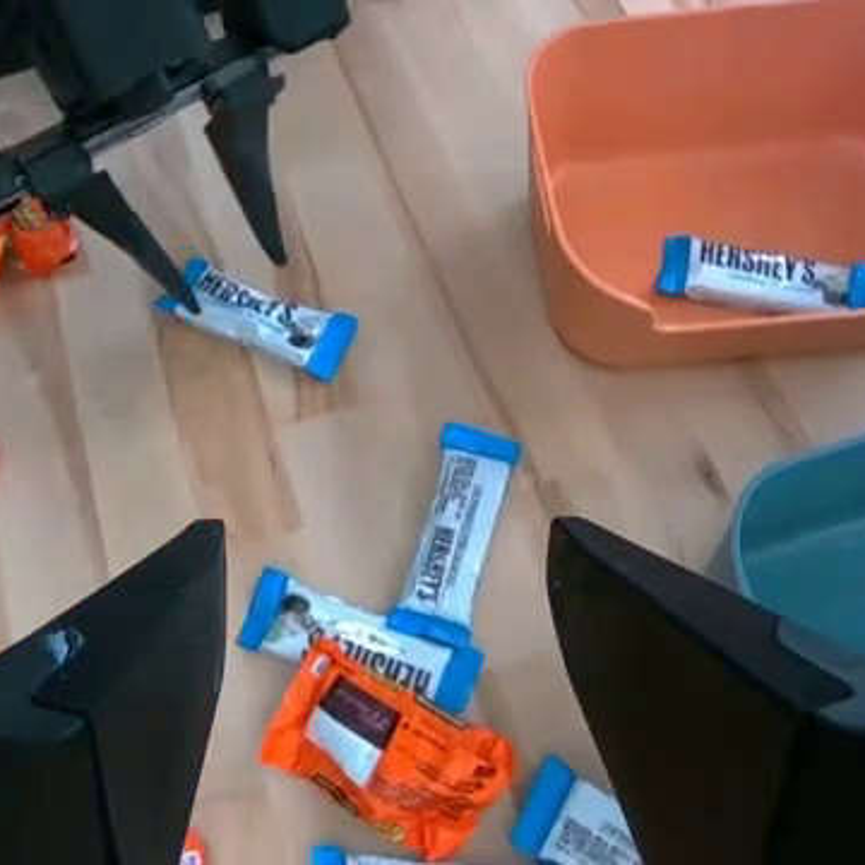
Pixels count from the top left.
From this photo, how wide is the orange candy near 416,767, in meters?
About 0.047 meters across.
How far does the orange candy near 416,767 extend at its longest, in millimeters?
Best guess, 84 millimeters.
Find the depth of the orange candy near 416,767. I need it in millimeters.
I'd say 283 millimeters.
